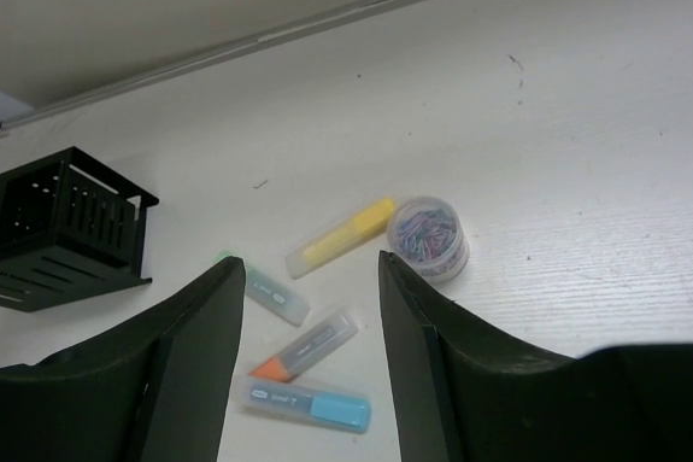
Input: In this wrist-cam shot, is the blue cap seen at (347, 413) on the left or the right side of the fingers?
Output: Right
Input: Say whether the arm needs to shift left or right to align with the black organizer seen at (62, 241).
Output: Left
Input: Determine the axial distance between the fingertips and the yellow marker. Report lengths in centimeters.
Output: 18.5 cm
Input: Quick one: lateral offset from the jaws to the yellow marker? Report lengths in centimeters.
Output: Right: 4.2 cm
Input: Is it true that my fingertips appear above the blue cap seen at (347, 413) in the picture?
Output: Yes
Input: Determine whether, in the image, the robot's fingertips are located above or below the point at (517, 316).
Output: Above
